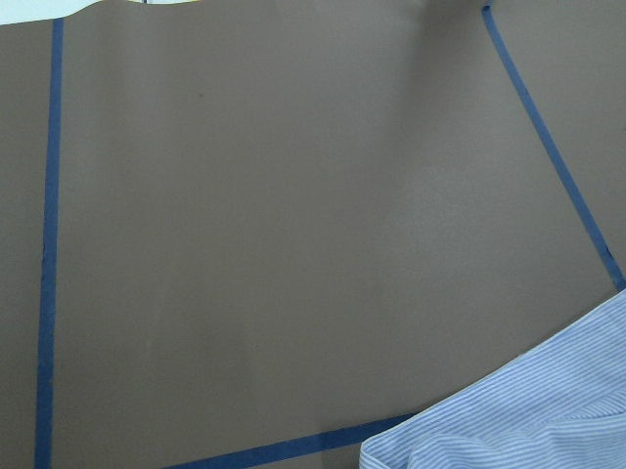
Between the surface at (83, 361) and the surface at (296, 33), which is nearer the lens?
the surface at (83, 361)

